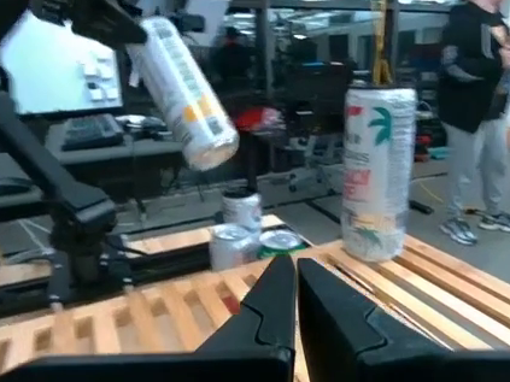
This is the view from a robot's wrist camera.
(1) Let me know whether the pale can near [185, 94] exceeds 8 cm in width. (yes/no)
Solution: No.
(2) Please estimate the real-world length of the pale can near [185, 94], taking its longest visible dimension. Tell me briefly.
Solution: 17 cm, roughly.
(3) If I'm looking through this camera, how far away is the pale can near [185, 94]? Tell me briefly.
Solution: I'd say 39 cm.
